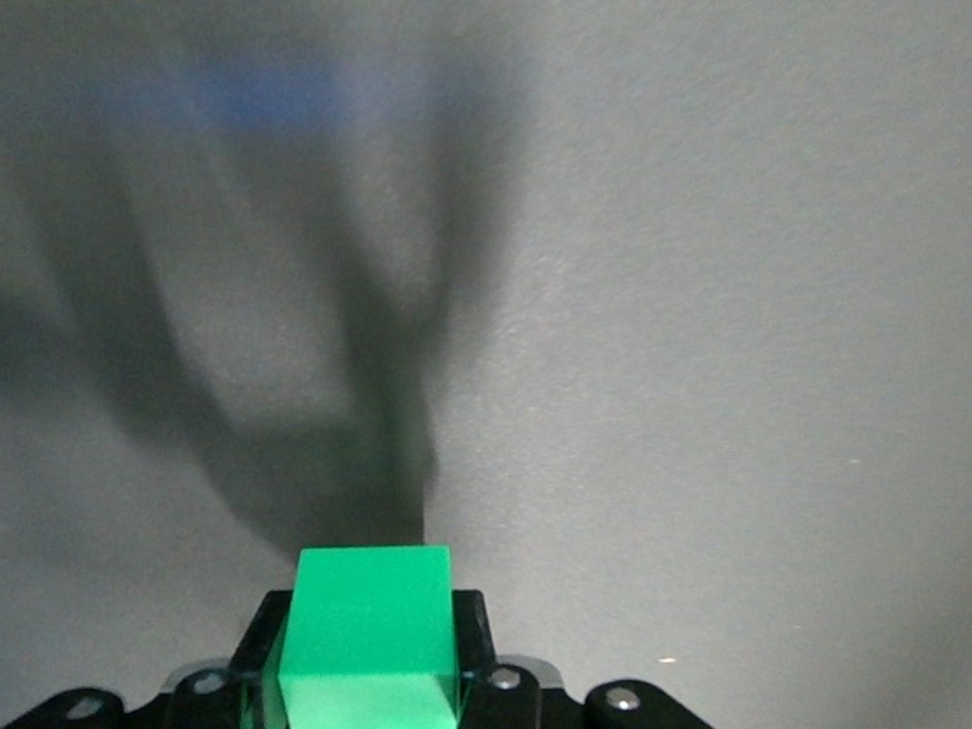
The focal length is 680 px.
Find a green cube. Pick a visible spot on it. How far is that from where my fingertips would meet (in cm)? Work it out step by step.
Where the fingertips would meet: pixel (375, 658), depth ≈ 16.4 cm
Green cube: pixel (367, 665), depth ≈ 12.8 cm
Forward = object depth - fingertip depth = 12.8 - 16.4 = -3.6 cm
Right of the fingertips ≈ 0.1 cm
Down from the fingertips ≈ -1.2 cm
Total distance = √(forward² + right² + down²) = √((-3.6)² + 0.1² + (-1.2)²) = 3.8 cm
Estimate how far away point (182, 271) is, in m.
0.136
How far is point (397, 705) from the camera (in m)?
0.131
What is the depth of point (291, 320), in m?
0.144
